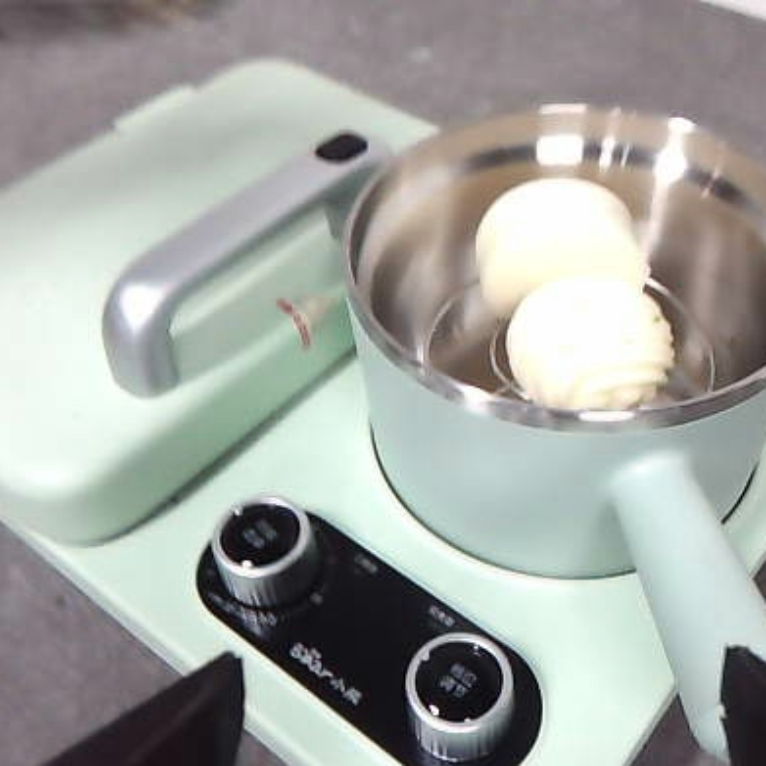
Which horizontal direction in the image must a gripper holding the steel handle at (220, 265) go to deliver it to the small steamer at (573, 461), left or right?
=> Right
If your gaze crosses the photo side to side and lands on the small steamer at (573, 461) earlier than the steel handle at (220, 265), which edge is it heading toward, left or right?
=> Left
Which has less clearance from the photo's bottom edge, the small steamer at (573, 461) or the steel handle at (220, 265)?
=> The small steamer
